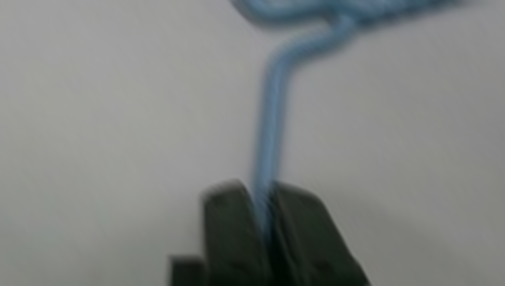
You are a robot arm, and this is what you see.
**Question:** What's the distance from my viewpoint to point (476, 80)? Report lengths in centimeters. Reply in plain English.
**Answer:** The z-distance from the camera to point (476, 80) is 12.2 centimetres.

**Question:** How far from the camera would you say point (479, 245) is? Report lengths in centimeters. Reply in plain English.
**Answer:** The estimated depth of point (479, 245) from the camera is 11.0 centimetres.

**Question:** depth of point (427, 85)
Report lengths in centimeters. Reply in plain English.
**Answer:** Point (427, 85) appears at a camera distance of 12.2 centimetres.

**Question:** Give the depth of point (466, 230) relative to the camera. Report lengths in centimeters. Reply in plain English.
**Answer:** From the look of it, point (466, 230) is 11.1 centimetres from the camera.

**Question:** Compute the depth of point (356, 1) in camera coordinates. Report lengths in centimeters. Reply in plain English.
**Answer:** Point (356, 1) lies at roughly 12.6 centimetres from the camera.

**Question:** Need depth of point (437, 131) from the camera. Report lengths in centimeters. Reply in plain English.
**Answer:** Point (437, 131) is at a depth of 11.8 centimetres.

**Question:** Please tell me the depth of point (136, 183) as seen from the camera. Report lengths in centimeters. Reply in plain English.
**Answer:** Point (136, 183) is at a depth of 11.3 centimetres.

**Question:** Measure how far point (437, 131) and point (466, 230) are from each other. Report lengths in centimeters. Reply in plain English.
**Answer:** The segment joining point (437, 131) and point (466, 230) has a length of 2.2 centimetres.

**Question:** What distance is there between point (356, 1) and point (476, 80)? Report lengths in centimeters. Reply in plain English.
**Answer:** In the real scene, point (356, 1) and point (476, 80) are separated by 3.2 centimetres, point to point.

